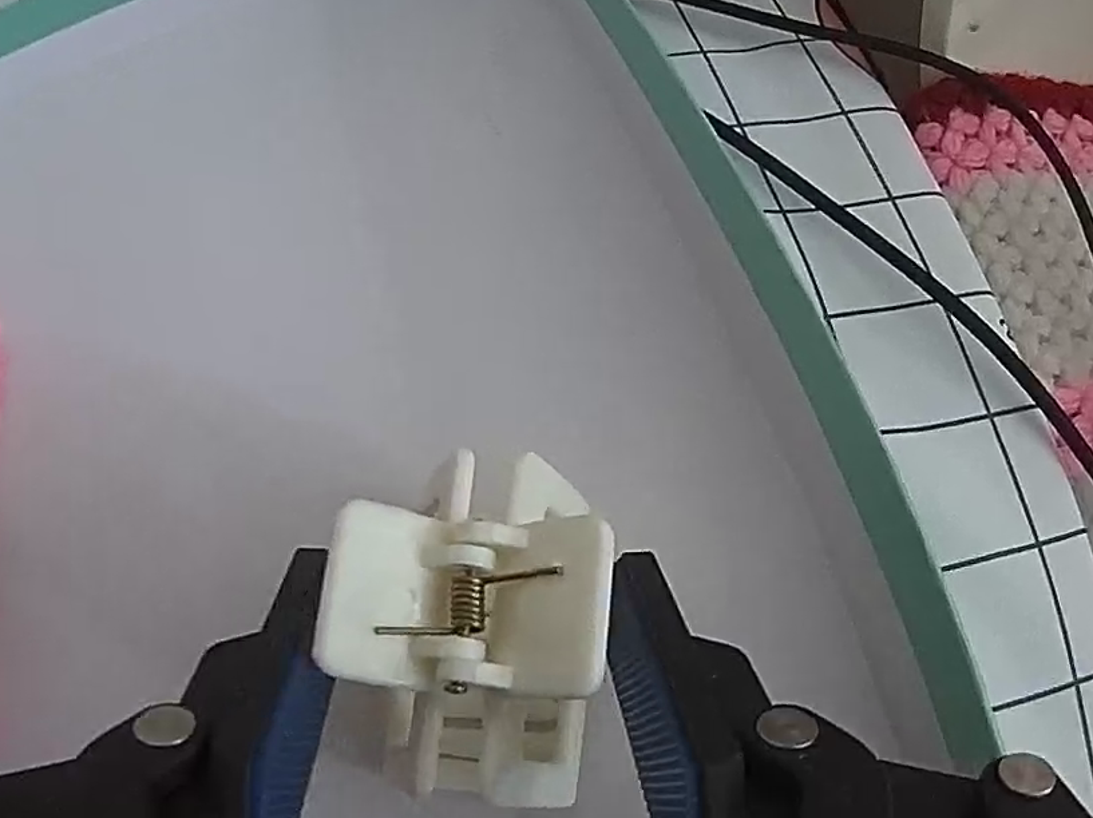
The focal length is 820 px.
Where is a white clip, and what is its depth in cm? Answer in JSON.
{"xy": [476, 616], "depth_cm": 9.6}
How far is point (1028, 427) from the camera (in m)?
0.140
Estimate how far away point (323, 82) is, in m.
0.207
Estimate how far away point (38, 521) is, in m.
0.156
